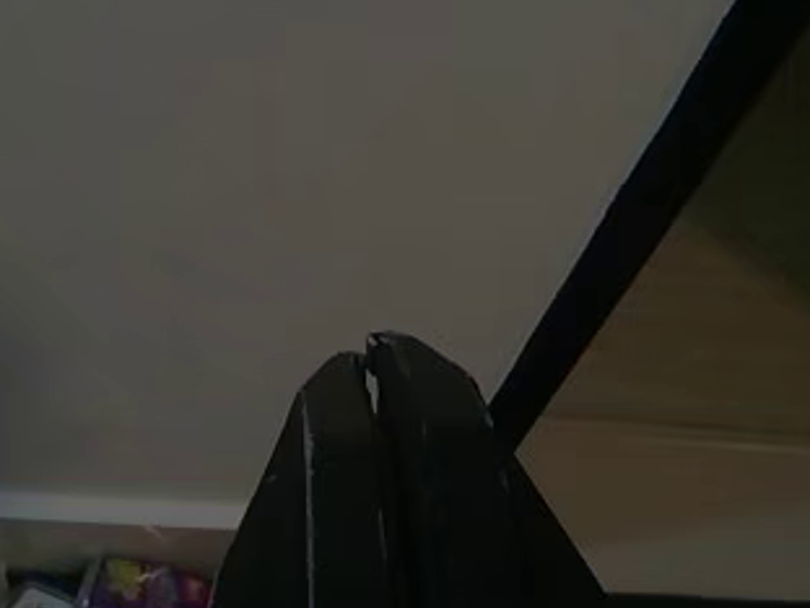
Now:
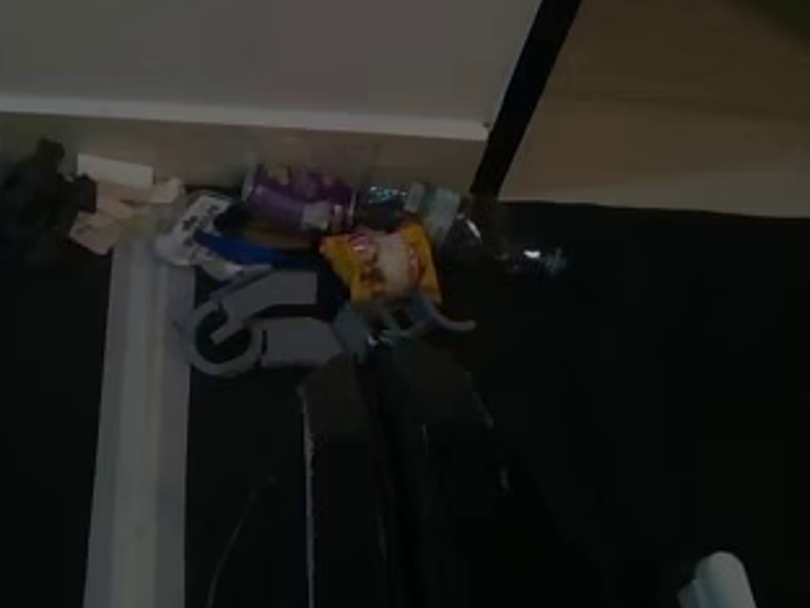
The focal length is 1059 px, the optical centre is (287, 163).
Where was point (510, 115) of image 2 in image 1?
hidden
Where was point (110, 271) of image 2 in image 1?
out of view
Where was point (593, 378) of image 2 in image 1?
out of view
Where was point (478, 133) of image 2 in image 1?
hidden
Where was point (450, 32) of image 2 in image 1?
hidden
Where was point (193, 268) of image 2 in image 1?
out of view
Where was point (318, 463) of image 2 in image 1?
on the gripper
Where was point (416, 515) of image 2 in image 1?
on the gripper
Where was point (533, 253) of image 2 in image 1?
out of view
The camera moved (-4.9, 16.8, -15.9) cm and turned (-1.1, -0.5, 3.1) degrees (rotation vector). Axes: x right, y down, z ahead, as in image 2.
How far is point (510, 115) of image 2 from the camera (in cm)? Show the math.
Match in image 1: hidden, so can't triangulate
Depth ≈ 62.6 cm
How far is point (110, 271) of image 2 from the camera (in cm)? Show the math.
Match in image 1: out of view, so can't triangulate
Depth ≈ 58.7 cm
